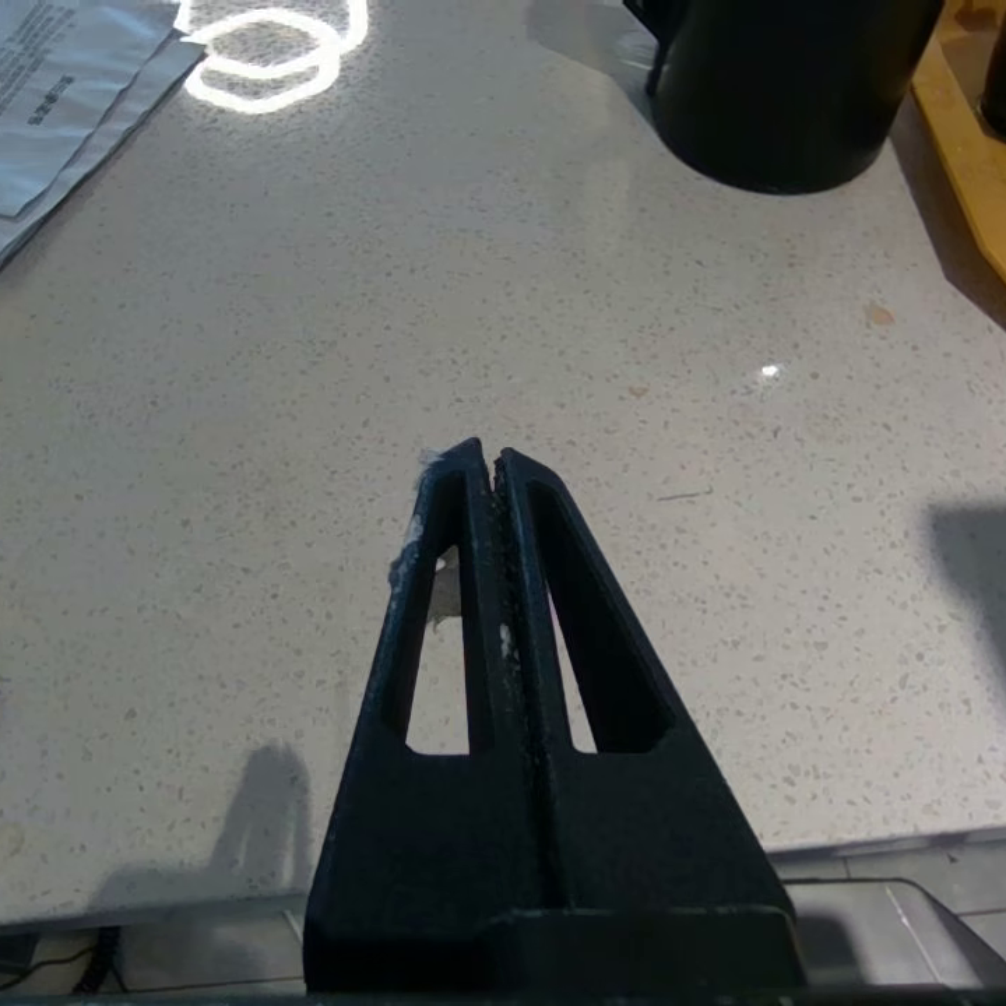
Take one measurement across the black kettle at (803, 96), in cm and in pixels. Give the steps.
Actual span ≈ 13.0 cm
Edge pixels: (649, 96), (903, 96)
Apparent span = 903 - 649 = 254 px
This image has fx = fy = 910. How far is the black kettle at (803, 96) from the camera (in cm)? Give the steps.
Distance = focal length × actual span / apparent span = 910 × 13.0 / 254 = 46.6 cm
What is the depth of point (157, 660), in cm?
36.9
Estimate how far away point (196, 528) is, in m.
0.398
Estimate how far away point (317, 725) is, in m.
0.355
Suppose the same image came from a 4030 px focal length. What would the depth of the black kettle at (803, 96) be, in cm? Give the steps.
Distance = focal length × actual span / apparent span = 4030 × 13.0 / 254 = 206.3 cm
